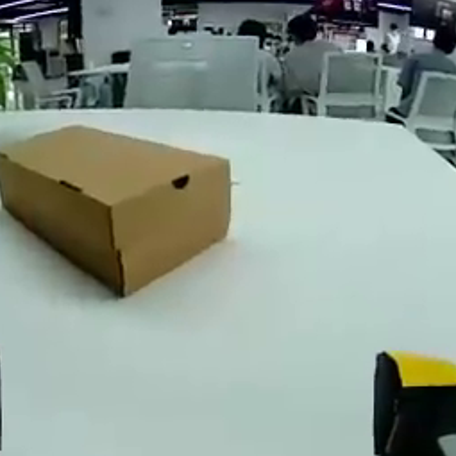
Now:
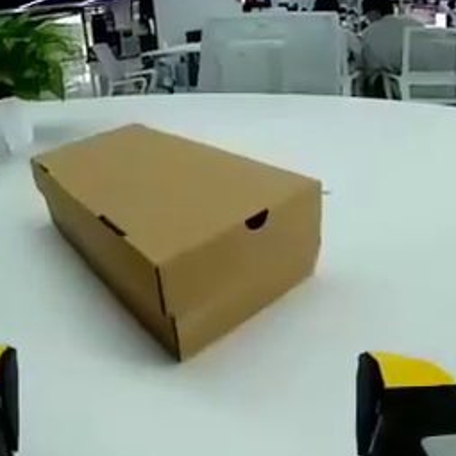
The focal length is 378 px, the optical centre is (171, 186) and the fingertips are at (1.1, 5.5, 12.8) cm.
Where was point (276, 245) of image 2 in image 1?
[195, 208]
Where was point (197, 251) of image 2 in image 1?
[137, 199]
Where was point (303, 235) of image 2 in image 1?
[216, 203]
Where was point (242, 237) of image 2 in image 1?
[169, 193]
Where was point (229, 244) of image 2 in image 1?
[160, 197]
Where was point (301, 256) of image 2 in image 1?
[216, 221]
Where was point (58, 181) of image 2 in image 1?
[16, 162]
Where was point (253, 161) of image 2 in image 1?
[177, 149]
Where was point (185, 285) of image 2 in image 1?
[128, 225]
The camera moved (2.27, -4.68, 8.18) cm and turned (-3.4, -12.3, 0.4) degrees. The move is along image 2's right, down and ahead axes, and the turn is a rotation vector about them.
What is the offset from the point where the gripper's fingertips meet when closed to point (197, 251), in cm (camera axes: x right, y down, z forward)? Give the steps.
Match in image 1: (137, 199)
Lens distortion: small
Corrected for the turn = (137, 199) rotated by (3.4, 12.3, -0.4) degrees = (219, 176)
Shift in y = 176 - 251 = -75 px
Pixels from centre = 176 - 186 = -10 px
Depth = (focal length × move down - pixels from centre × move ahead) / shift = (378 × (-4.68) - (-10) × 8.18) / (-75) = (-1769.04 - (-81.8)) / (-75) = -1687.24 / (-75) = 22.5 cm
Right of the camera = (x - centre x) × depth / focal length = (197 - 171) × 22.5 / 378 = 1.5 cm
Down from the camera = (y - centre y) × depth / focal length = (251 - 186) × 22.5 / 378 = 3.9 cm
From the fingertips = (right, down, depth) - fingertips = (1.5, 3.9, 22.5) - (1.1, 5.5, 12.8) = (0.4, -1.6, 9.7) cm
Is that point where the fingertips would close? no
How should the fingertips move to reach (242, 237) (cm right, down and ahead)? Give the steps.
Match in image 1: (169, 193)
Lens distortion: small
Corrected for the turn = (169, 193) rotated by (3.4, 12.3, -0.4) degrees = (251, 170)
Shift in y = 170 - 237 = -67 px
Pixels from centre = 170 - 186 = -16 px
Depth = (focal length × move down - pixels from centre × move ahead) / shift = (378 × (-4.68) - (-16) × 8.18) / (-67) = (-1769.04 - (-130.88)) / (-67) = -1638.16 / (-67) = 24.5 cm
Right of the camera = (x - centre x) × depth / focal length = (242 - 171) × 24.5 / 378 = 4.6 cm
Down from the camera = (y - centre y) × depth / focal length = (237 - 186) × 24.5 / 378 = 3.3 cm
From the fingertips = (right, down, depth) - fingertips = (4.6, 3.3, 24.5) - (1.1, 5.5, 12.8) = (3.5, -2.2, 11.7) cm
Is that point where the fingertips would close? no
